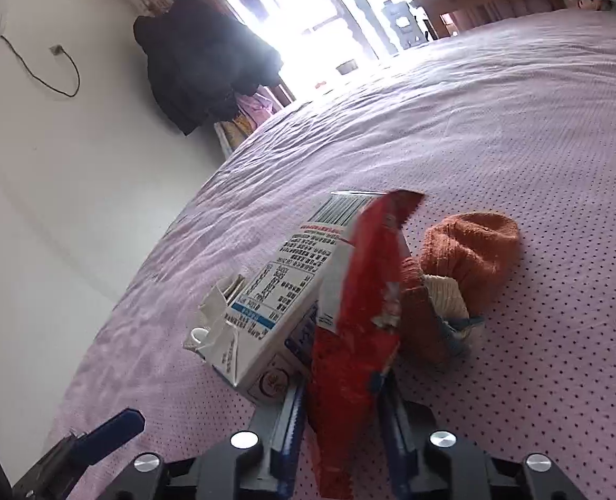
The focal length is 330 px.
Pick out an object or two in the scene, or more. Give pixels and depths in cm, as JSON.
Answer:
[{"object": "orange sock", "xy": [467, 261], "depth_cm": 12.5}, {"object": "carton", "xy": [277, 309], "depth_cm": 12.6}, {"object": "red wrapper", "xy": [356, 324], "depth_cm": 9.5}]

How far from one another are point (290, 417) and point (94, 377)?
0.434 meters

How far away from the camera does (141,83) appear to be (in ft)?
5.540

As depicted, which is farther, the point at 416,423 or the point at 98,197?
the point at 98,197

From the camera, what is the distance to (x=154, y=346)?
0.997ft

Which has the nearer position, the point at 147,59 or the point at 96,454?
the point at 96,454

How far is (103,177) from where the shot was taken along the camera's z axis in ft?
4.556

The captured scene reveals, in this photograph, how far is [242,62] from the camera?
6.029 feet

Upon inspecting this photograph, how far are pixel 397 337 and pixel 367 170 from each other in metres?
0.243

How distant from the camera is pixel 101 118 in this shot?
142.4 cm

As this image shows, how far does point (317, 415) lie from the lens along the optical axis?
98 millimetres

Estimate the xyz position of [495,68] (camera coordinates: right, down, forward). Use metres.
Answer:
(0.281, -0.304, 0.393)

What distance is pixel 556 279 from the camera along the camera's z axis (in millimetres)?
117

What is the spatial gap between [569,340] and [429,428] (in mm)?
76

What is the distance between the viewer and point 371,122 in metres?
0.441

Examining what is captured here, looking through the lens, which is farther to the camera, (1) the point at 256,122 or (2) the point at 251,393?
(1) the point at 256,122

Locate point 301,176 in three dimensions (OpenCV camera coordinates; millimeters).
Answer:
(-9, -95, 414)

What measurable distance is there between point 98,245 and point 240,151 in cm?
86.9
